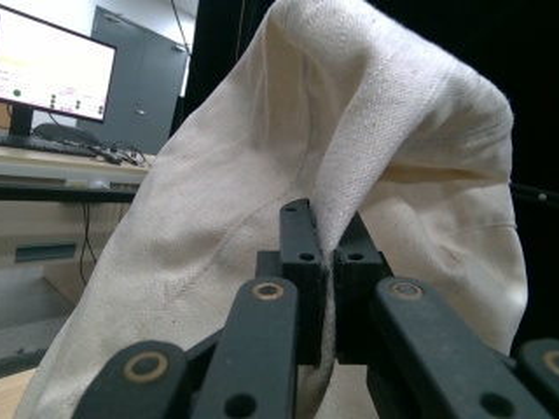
Prompt: Assess if the cloth @ 360,131 is at a larger distance from the camera than the monitor @ 20,60.
A. Yes B. No
Response: B.

Prompt: the spot at 358,185 further than 0.2 metres from cam
A. Yes B. No
Response: B.

Prompt: I want to know how far the spot at 42,46 is from the cloth @ 360,131.
A. 2.78 metres B. 4.15 metres C. 1.86 metres D. 6.21 metres
Response: C.

Prompt: Distance of the spot at 28,164 from the lens?
A. 0.68 metres B. 2.41 metres C. 1.28 metres
Response: C.

